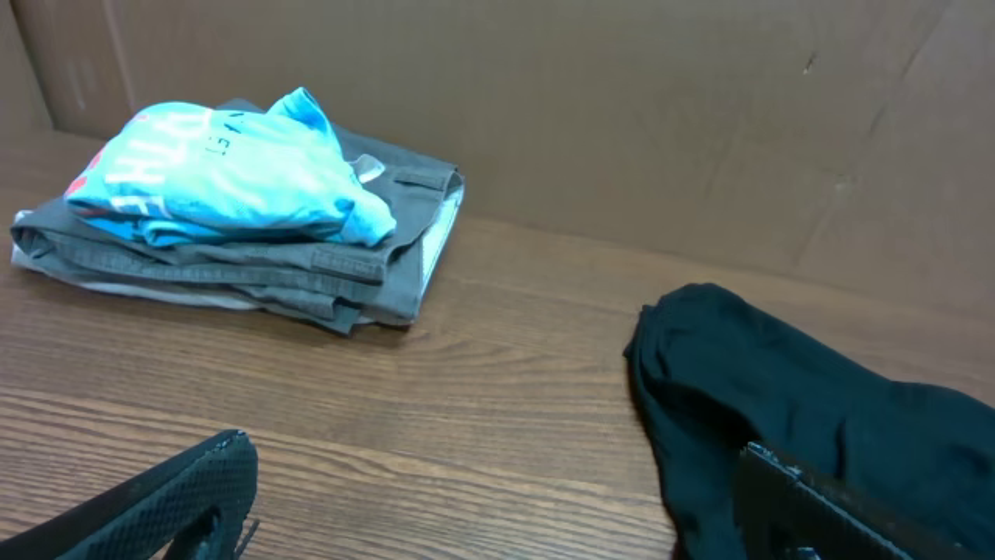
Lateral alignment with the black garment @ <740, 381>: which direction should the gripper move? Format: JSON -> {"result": "right"}
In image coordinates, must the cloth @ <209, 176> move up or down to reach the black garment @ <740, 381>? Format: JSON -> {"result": "down"}
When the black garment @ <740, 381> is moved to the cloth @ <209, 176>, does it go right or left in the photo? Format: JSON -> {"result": "left"}
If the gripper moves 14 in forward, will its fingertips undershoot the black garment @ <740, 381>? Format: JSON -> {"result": false}
